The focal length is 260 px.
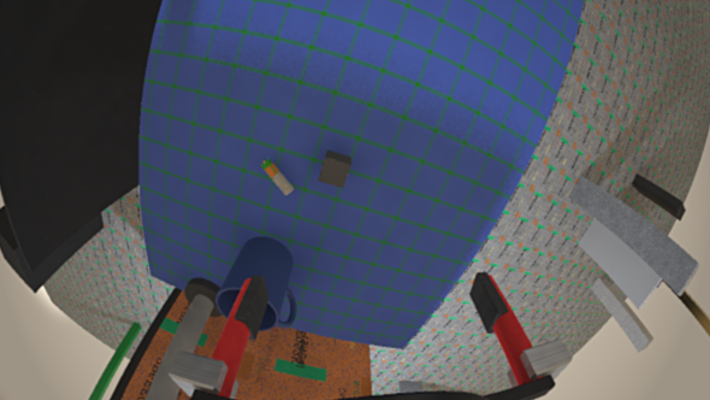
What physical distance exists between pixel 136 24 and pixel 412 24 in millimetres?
645

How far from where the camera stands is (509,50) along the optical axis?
254 mm

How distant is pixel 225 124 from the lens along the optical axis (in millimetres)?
295

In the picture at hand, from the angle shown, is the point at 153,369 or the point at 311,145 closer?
the point at 311,145

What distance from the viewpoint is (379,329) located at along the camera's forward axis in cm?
46.5

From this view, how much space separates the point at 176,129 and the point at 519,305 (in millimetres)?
2509

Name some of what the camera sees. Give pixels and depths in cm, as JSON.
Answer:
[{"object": "battery", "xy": [277, 176], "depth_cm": 31.2}, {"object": "mug", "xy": [276, 275], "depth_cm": 31.9}, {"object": "block", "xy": [335, 169], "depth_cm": 29.2}]

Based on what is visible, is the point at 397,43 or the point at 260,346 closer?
the point at 397,43

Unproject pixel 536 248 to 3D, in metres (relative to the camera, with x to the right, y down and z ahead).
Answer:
(1.319, 0.360, 1.587)

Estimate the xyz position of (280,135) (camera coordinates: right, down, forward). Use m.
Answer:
(-0.089, -0.078, 0.303)

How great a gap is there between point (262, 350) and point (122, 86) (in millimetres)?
767

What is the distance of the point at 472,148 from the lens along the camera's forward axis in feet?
1.025

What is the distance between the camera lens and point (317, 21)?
0.245 m

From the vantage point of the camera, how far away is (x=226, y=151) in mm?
310

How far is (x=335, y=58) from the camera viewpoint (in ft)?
0.870

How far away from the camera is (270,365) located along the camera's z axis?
1.800 ft

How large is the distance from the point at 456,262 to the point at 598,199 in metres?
1.553

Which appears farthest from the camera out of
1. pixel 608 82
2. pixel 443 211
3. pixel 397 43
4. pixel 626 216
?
pixel 608 82
